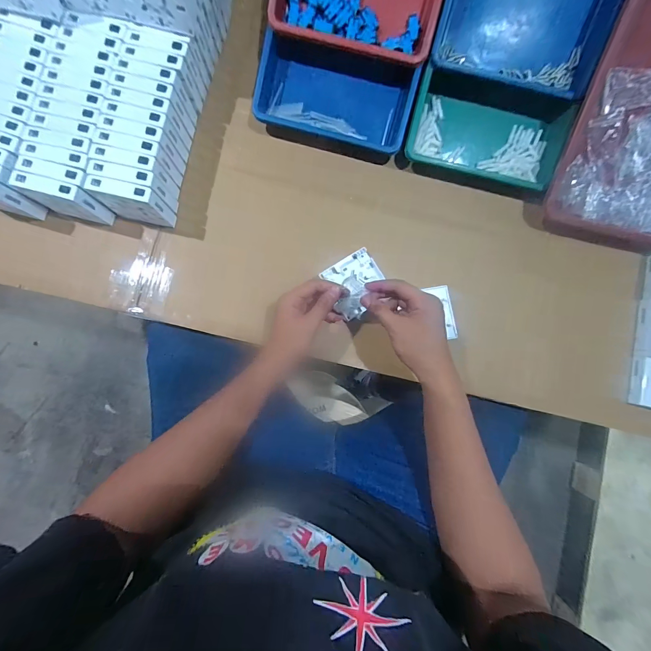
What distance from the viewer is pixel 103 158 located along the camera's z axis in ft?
1.40

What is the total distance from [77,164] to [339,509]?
558 mm

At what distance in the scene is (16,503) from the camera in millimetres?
1137

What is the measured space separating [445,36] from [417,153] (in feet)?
0.52

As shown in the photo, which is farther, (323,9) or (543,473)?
(543,473)

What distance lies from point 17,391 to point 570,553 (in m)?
2.13

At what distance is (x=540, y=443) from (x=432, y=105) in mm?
1261

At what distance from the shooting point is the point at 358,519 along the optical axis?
373 millimetres

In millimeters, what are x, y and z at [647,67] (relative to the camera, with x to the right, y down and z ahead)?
(460, -369, 455)

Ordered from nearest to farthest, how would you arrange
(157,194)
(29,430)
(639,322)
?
(157,194), (639,322), (29,430)

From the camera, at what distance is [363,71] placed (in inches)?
19.39

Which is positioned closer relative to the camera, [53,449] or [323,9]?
[323,9]

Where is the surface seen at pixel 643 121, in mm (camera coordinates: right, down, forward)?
(473, -304, 473)

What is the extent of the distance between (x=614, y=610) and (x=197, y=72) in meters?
2.01

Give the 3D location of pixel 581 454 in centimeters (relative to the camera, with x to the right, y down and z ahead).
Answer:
(95.5, 48.1, 119.0)

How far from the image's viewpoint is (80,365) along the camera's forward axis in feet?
4.04

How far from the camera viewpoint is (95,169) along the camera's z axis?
0.42 meters

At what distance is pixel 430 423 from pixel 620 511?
1272 mm

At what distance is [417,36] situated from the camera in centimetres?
47.3

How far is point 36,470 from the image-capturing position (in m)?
1.16

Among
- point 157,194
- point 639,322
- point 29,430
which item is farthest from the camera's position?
point 29,430

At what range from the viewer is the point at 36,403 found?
118.6 centimetres

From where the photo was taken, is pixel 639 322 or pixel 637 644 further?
pixel 637 644
